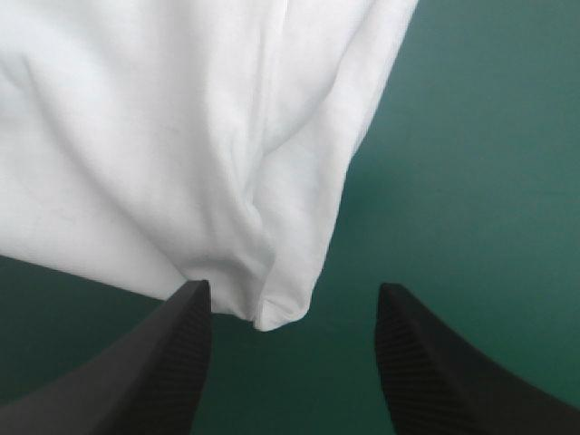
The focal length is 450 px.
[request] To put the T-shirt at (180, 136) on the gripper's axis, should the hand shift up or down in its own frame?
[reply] up
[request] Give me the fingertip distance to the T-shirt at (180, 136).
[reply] 67 mm
